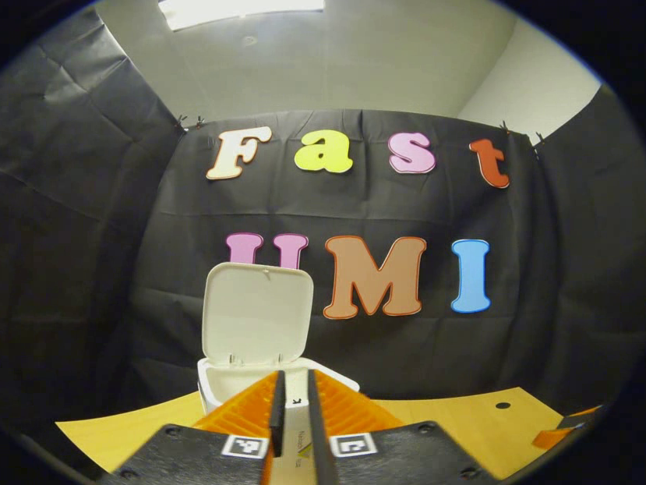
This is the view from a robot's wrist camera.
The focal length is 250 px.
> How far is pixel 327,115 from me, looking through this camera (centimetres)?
96.5 centimeters
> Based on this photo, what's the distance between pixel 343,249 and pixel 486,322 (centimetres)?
60.1 centimeters
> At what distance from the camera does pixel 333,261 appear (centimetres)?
79.6 centimeters
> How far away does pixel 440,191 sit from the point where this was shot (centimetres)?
81.2 centimeters
